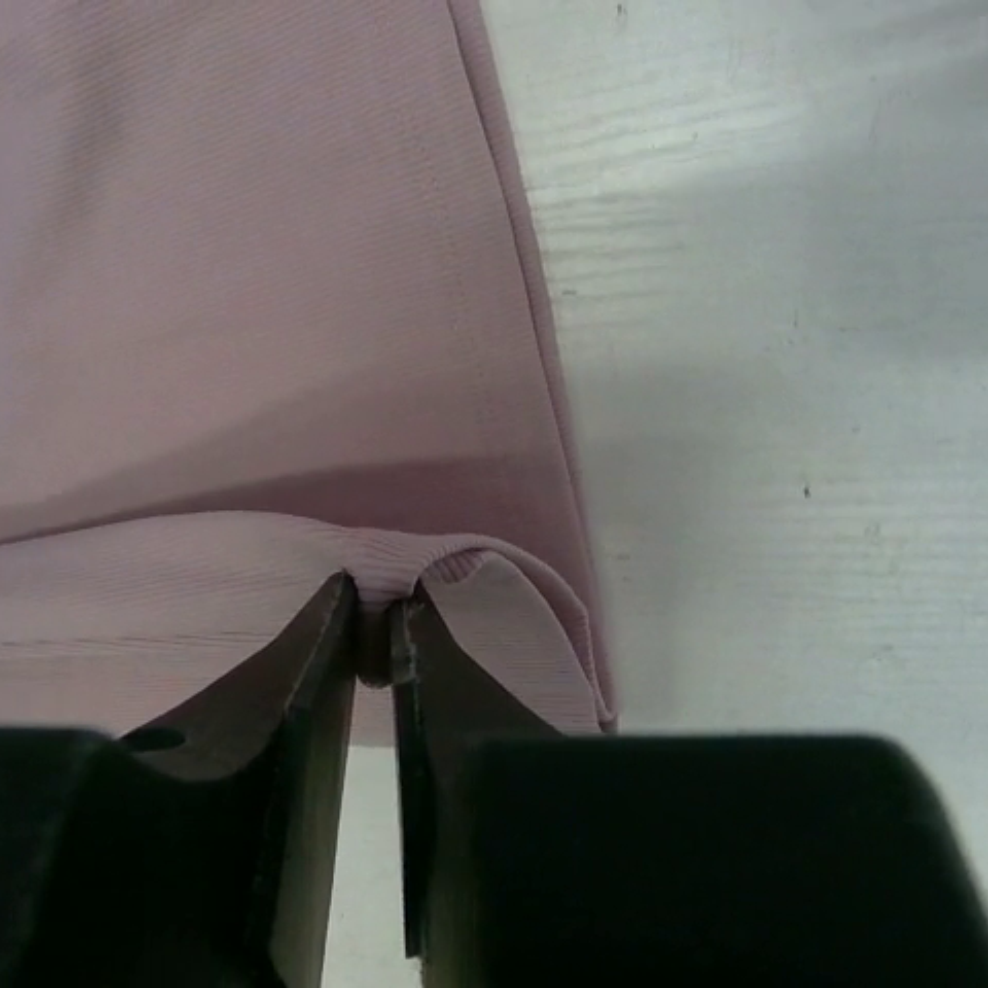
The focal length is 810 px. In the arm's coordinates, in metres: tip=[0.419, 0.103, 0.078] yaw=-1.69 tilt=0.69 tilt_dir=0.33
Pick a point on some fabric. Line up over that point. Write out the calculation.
Fabric: at (186, 266)
Spot straight below the gripper: (447, 527)
Offset right in the image: about -0.078 m
Offset up in the image: about 0.059 m
Image right, in the arm's axes = (cos(yaw), sin(yaw)) = (cos(-1.69), sin(-1.69)) = (-0.119, -0.993)
Image up, in the arm's axes = (-sin(yaw), cos(yaw)) = (0.993, -0.119)
Move = offset right * image right + offset up * image up = -0.078 * (-0.119, -0.993) + 0.059 * (0.993, -0.119) = (0.068, 0.070) m
Target = tip + move = (0.419, 0.103) + (0.068, 0.070) = (0.487, 0.173) m
Length of the move = sqrt(0.068^2 + 0.070^2) = 0.098 m
Lined up before the move (within 0.02 m)? 0.098 >= 0.02, so no
